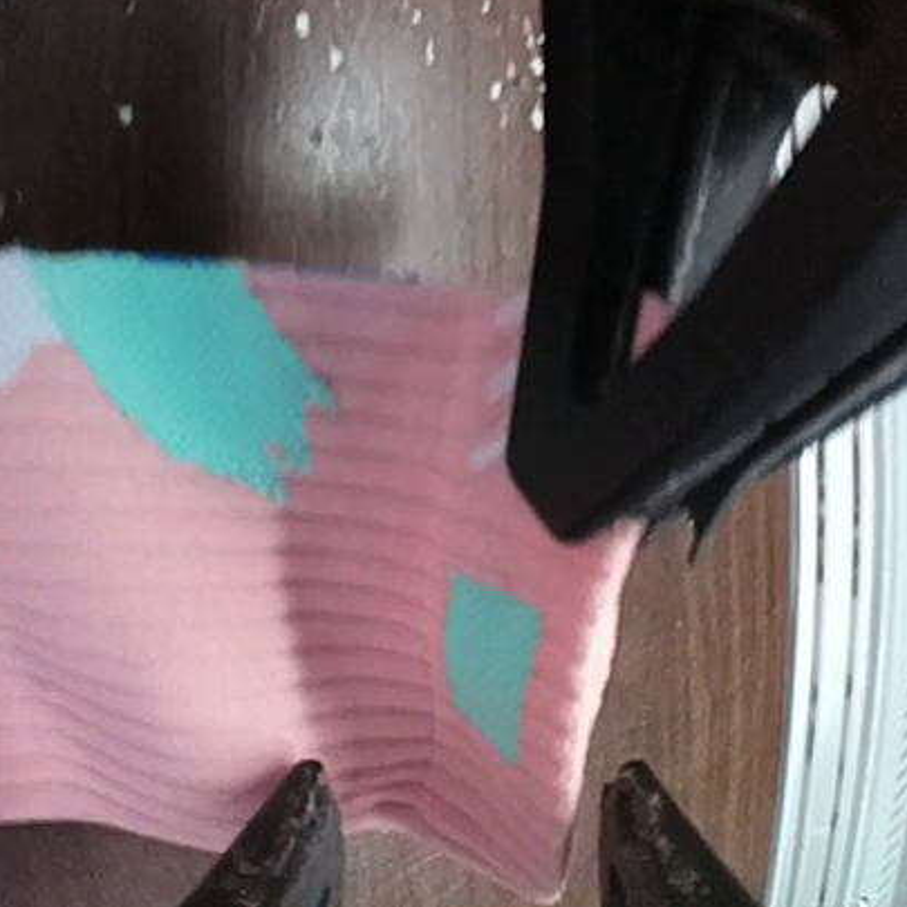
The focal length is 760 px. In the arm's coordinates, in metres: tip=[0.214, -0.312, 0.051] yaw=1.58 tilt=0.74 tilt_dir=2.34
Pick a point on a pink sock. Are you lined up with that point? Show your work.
Pink sock: at (110, 536)
Where the gripper would land, going straight down: (473, 799)
Offset right in the image ~ -0.043 m
Offset up in the image ~ 0.035 m
Image right, in the arm's axes = (cos(yaw), sin(yaw)) = (cos(1.58), sin(1.58)) = (-0.009, 1.000)
Image up, in the arm's axes = (-sin(yaw), cos(yaw)) = (-1.000, -0.009)
Move = offset right * image right + offset up * image up = -0.043 * (-0.009, 1.000) + 0.035 * (-1.000, -0.009) = (-0.035, -0.043) m
Target = tip + move = (0.214, -0.312) + (-0.035, -0.043) = (0.179, -0.355) m
Distance to move = sqrt((-0.035)**2 + (-0.043)**2) = 0.055 m
Lined up (within 0.02 m)? 0.055 >= 0.02, so no
